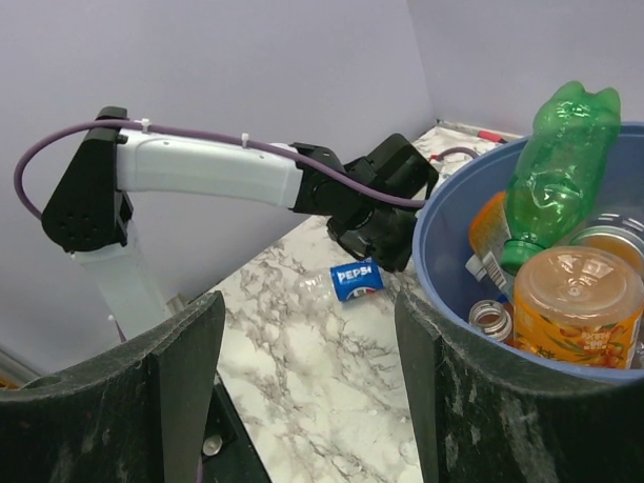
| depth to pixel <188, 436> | 109 millimeters |
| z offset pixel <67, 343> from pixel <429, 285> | 498 millimeters |
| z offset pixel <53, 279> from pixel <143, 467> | 652 millimeters |
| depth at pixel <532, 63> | 729 millimeters |
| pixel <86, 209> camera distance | 392 millimeters |
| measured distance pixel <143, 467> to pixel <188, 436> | 28 millimeters |
